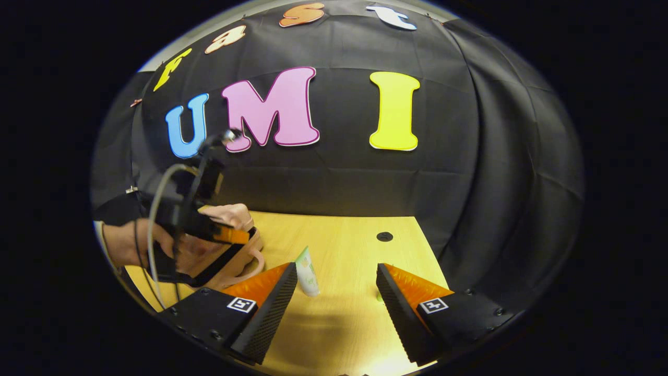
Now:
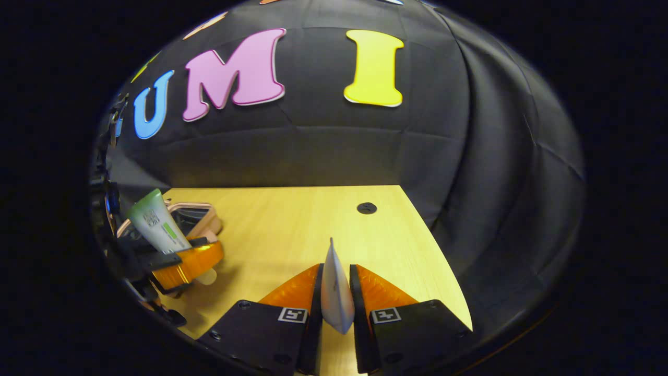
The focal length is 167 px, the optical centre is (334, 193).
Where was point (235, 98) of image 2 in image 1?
[276, 138]
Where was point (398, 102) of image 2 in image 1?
[415, 146]
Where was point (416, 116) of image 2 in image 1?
[430, 156]
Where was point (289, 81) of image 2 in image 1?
[323, 127]
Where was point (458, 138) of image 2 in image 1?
[467, 173]
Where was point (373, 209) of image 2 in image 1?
[390, 237]
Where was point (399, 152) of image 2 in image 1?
[414, 188]
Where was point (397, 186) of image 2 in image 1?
[412, 217]
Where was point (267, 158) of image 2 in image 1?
[303, 191]
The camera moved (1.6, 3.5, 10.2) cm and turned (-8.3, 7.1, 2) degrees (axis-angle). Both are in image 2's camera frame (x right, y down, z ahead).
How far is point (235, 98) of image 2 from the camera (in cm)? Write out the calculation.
Match in image 1: (276, 138)
Lens distortion: too large to triangulate
Depth: about 32.9 cm
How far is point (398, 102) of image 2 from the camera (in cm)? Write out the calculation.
Match in image 1: (415, 146)
Lens distortion: too large to triangulate
Depth: about 38.1 cm
